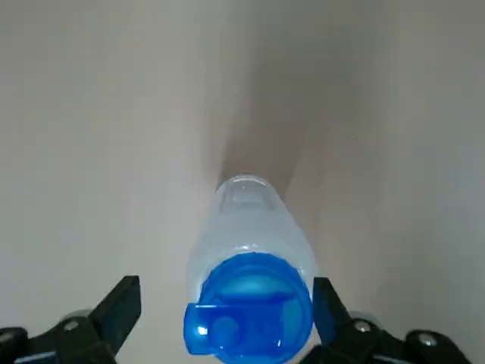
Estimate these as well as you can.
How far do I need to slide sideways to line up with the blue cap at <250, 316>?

right: 1.2 cm

